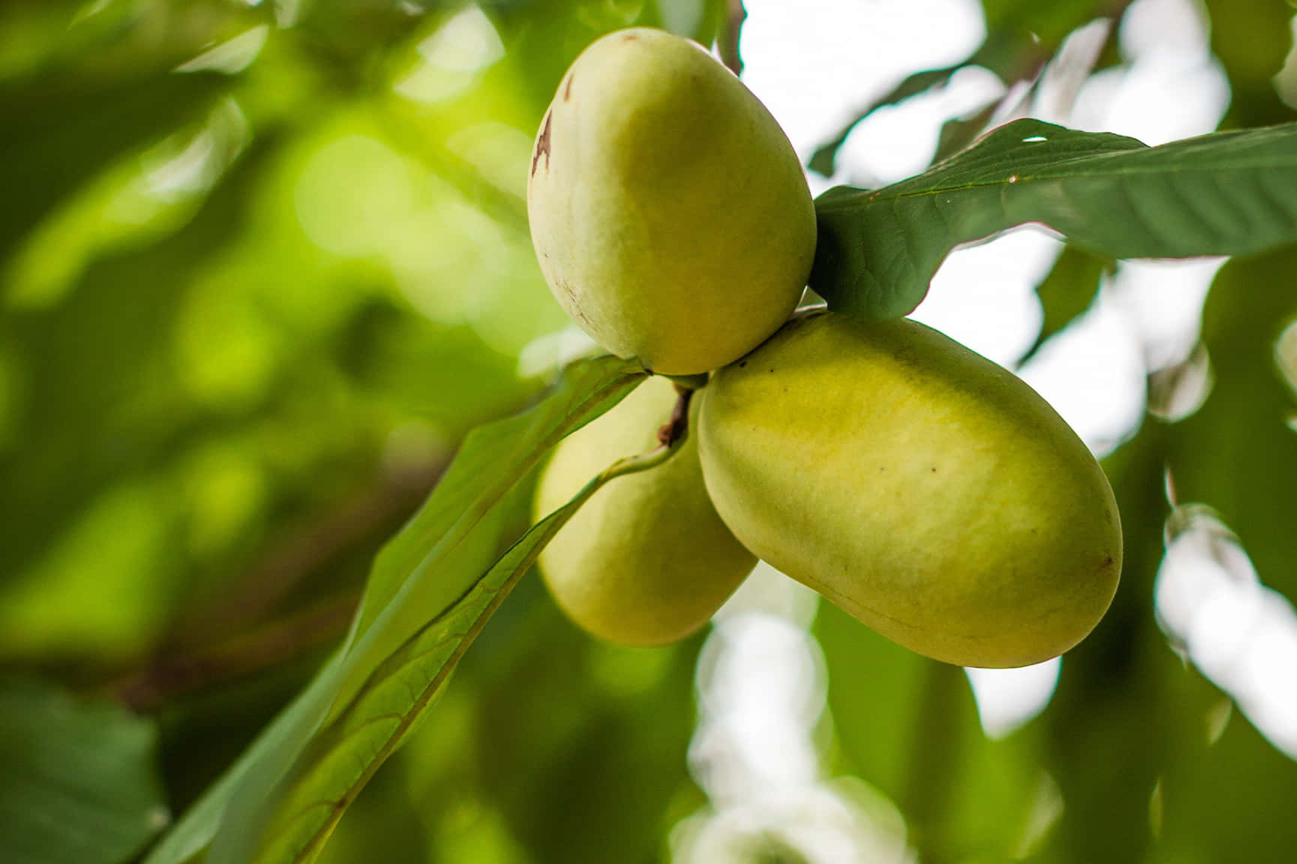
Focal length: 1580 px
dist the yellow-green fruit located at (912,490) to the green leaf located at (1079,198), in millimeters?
68
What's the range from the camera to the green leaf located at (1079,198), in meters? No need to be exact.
0.30
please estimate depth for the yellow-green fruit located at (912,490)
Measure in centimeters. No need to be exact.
32
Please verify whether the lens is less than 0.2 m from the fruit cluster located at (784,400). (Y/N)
N
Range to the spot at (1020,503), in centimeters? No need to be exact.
32
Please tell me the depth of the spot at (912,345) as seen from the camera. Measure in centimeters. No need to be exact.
34
